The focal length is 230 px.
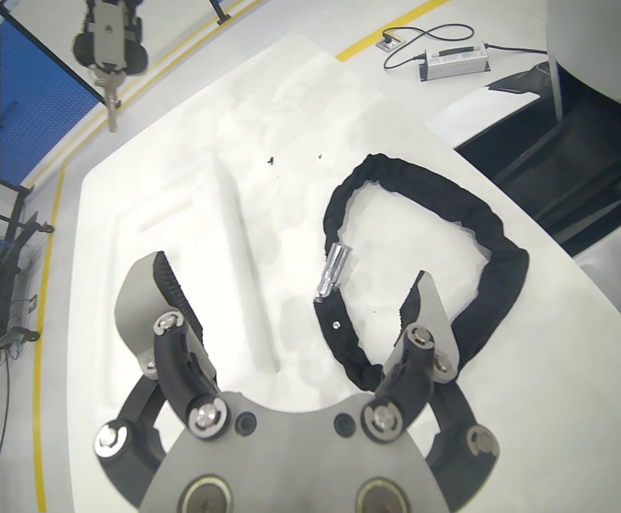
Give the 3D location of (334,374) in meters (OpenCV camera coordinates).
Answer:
(0.034, 0.102, 0.207)

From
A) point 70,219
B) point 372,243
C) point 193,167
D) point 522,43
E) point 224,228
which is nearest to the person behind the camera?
point 372,243

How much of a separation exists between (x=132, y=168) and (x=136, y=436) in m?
0.543

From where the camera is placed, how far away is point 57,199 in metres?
2.058

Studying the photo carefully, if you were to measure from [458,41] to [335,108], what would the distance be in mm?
1336

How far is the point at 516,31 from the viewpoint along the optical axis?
0.945 metres

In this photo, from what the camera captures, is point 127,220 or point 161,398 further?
point 127,220

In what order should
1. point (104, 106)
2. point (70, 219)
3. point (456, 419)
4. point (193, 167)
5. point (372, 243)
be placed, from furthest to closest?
point (104, 106) → point (70, 219) → point (193, 167) → point (372, 243) → point (456, 419)

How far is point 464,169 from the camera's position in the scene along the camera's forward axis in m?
0.237

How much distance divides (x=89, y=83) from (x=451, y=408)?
337.7 cm

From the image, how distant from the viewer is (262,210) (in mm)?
311

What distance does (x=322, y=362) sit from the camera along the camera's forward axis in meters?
0.214

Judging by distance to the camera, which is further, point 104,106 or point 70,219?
point 104,106

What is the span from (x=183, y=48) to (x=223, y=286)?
10.151 ft

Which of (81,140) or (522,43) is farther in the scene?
(81,140)

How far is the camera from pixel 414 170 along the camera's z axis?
0.754 feet

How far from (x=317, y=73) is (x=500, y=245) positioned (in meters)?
0.394

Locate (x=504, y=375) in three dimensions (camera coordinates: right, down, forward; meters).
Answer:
(0.159, 0.087, 0.166)

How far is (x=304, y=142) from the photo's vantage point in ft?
1.097

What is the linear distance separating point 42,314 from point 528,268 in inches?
93.88

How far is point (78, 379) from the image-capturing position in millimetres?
303

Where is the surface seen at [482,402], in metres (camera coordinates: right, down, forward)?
(0.140, 0.107, 0.164)

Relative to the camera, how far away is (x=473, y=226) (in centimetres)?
19.9
